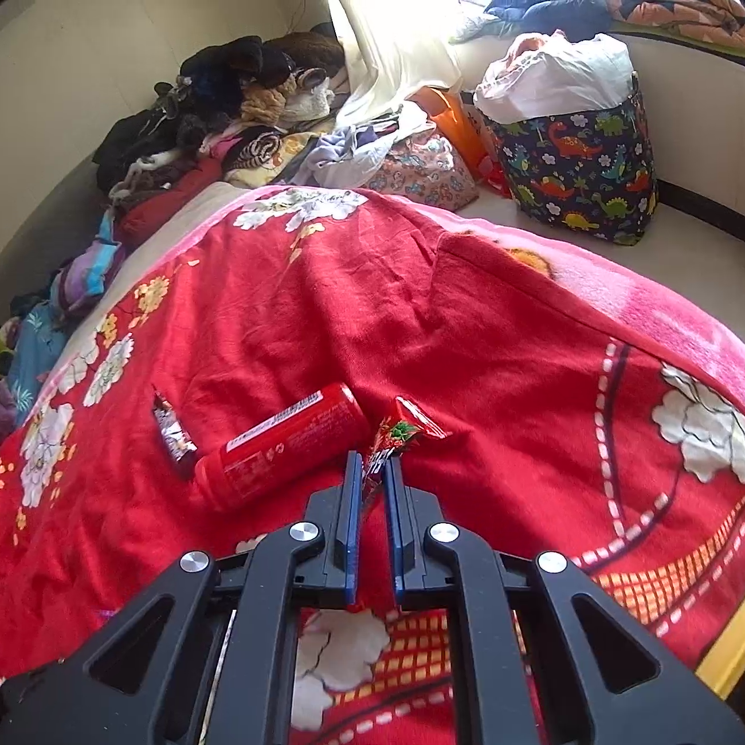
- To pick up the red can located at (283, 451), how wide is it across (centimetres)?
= 3.3
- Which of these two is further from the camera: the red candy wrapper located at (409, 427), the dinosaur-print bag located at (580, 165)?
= dinosaur-print bag
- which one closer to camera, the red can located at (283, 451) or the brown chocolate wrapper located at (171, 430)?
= red can
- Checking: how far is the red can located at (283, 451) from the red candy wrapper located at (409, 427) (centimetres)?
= 6.3
